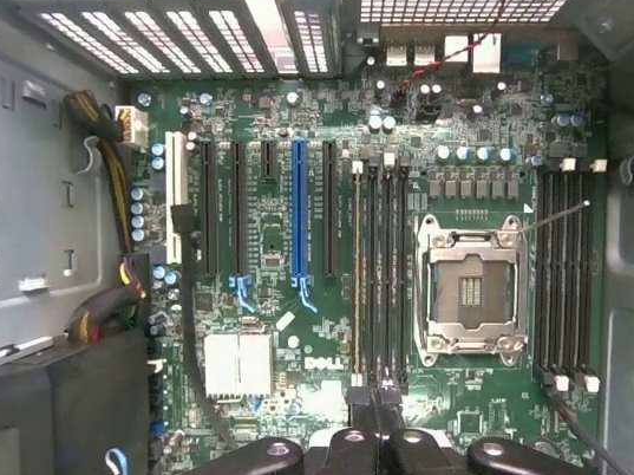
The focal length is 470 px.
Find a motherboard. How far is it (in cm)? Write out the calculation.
Pixel: (403, 238)
Edge pixels: (153, 268), (601, 253)
Span in the image = sqrt((601 - 153)**2 + (268 - 253)**2) = 448 px
Physical span ~ 30.5 cm
Depth = focal length * physical span / span in the image = 470 * 30.5 / 448 = 32.0 cm
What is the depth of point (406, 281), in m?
0.32
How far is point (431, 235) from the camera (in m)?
0.31
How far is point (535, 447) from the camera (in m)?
0.32
